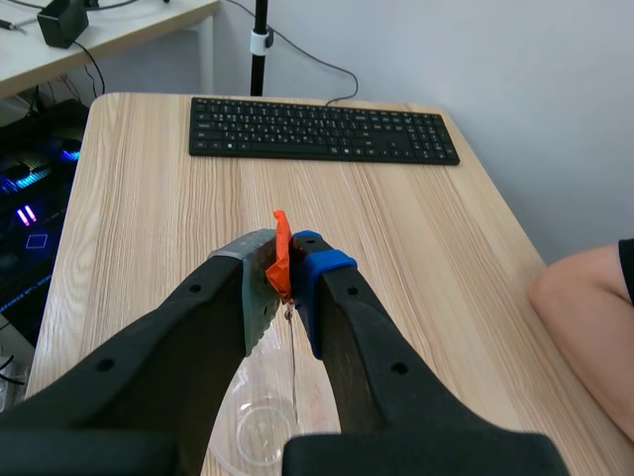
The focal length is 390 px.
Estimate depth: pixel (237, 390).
0.356m

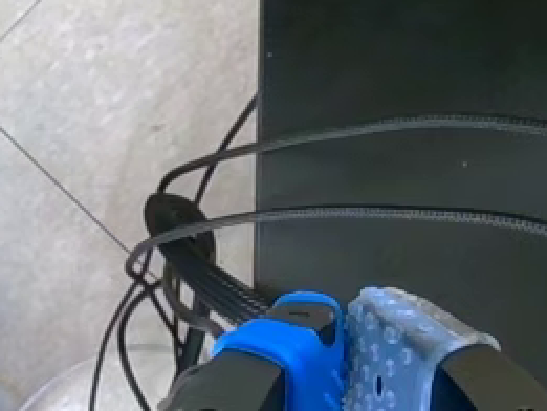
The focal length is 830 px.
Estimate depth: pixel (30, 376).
0.852m

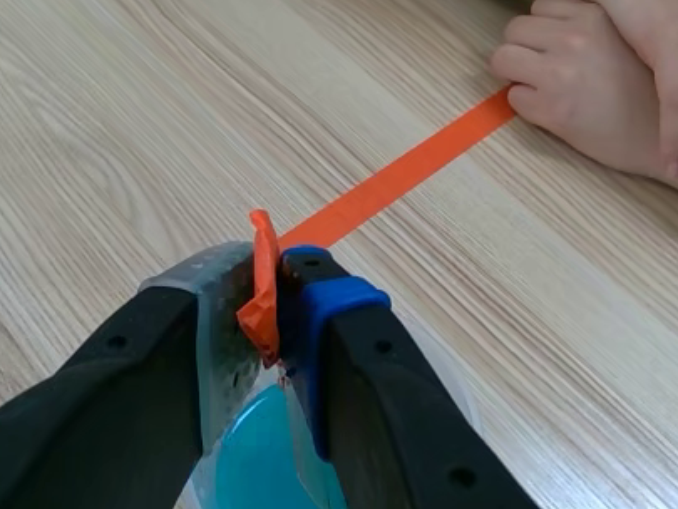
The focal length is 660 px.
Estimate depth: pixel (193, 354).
0.102m

